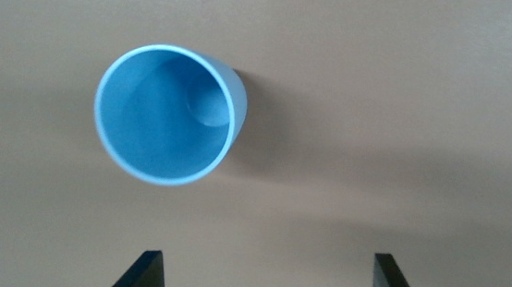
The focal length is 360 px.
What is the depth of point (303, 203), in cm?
31.6
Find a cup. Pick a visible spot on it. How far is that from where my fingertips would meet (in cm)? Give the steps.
Where the fingertips would meet: pixel (271, 261), depth ≈ 16.4 cm
Cup: pixel (170, 104), depth ≈ 27.9 cm
Forward = object depth - fingertip depth = 27.9 - 16.4 = 11.5 cm
Right of the fingertips ≈ -8.7 cm
Down from the fingertips ≈ -8.1 cm
Straight-line distance = sqrt(forward^2 + right^2 + down^2) = sqrt(11.5^2 + (-8.7)^2 + (-8.1)^2) = 16.5 cm
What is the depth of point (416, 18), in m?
0.283
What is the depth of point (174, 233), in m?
0.327
